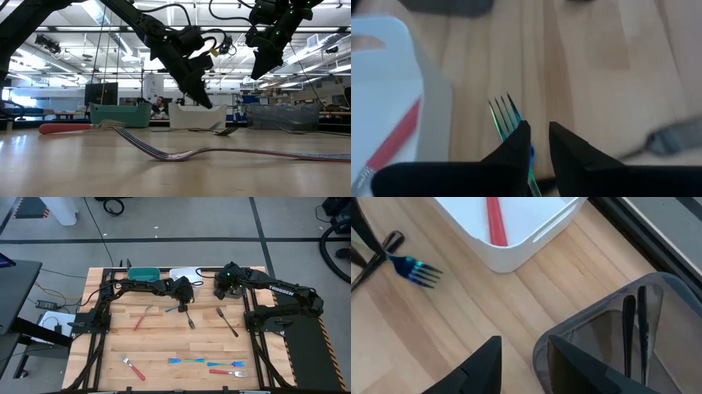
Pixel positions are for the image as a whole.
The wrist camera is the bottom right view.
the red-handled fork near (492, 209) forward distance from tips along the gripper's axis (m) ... 0.213
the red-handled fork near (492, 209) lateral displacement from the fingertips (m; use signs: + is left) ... 0.023
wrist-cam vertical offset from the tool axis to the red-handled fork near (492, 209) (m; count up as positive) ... 0.055
